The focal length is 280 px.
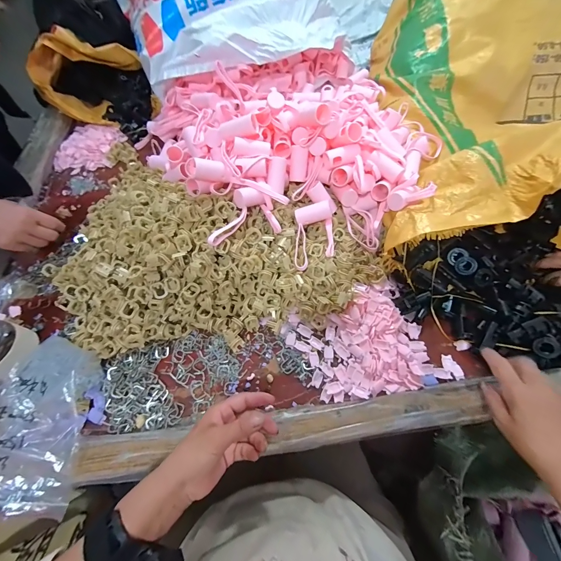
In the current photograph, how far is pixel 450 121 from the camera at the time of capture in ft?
1.675

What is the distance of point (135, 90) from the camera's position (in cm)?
70.6

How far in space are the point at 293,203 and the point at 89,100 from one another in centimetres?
73.3

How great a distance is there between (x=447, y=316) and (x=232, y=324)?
334 mm

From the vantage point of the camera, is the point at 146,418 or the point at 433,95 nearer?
the point at 146,418

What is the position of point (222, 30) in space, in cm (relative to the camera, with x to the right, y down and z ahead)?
(-11.7, -50.9, 54.6)

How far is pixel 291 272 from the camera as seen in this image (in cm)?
44.9

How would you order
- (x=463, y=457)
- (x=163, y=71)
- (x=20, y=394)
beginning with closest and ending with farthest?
1. (x=20, y=394)
2. (x=463, y=457)
3. (x=163, y=71)

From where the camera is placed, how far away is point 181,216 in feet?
1.397

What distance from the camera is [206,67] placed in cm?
57.9

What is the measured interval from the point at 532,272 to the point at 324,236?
0.344 metres

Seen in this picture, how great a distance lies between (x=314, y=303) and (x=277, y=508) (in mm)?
266

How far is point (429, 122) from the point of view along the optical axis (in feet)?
1.665

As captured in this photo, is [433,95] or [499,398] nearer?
[499,398]

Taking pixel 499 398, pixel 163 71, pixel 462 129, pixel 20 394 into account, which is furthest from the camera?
pixel 163 71

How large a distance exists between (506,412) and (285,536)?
273 mm

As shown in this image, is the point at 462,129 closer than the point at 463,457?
No

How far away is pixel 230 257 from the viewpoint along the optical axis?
0.437 metres

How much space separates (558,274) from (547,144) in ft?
0.675

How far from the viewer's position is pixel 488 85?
0.535 meters

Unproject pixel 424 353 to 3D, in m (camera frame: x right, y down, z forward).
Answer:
(0.211, 0.106, 0.412)

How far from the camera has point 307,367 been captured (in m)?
0.415

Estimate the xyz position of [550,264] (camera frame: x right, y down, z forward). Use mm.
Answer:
(416, -26, 426)
